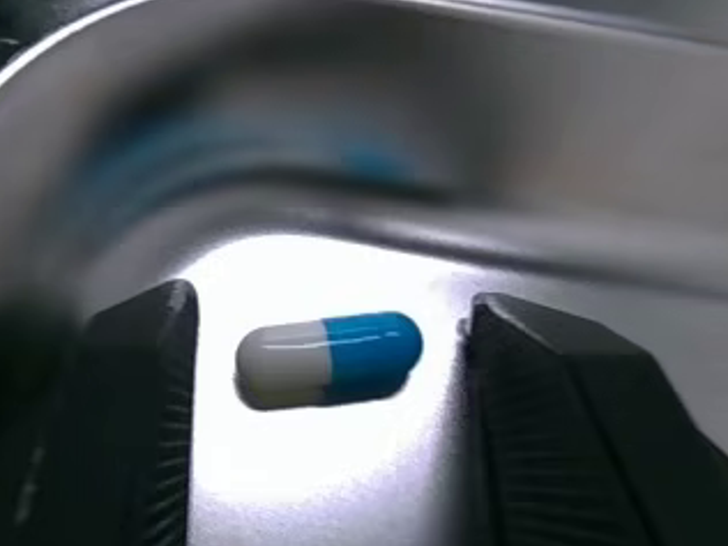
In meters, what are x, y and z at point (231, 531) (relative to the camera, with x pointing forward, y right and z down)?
(0.097, -0.014, 0.028)

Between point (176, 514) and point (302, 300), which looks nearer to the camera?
point (176, 514)

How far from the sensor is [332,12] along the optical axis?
0.098 m

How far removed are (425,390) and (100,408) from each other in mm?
47

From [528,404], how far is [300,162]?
0.145 feet

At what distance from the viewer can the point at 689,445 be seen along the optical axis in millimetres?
70

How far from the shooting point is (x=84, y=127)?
0.097m

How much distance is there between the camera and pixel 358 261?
11.3 centimetres

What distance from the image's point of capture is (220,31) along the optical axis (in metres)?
0.098

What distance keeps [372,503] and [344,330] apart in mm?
20

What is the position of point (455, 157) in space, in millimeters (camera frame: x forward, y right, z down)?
(111, 11, -14)

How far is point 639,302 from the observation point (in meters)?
0.117

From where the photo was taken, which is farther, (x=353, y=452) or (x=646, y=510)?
(x=353, y=452)

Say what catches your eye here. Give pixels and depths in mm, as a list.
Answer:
- blue-white capsule [330, 355]: 104 mm

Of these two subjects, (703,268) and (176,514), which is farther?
(703,268)

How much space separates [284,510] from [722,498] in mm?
48

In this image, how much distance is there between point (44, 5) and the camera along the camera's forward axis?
92 millimetres

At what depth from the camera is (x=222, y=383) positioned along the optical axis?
0.340 ft
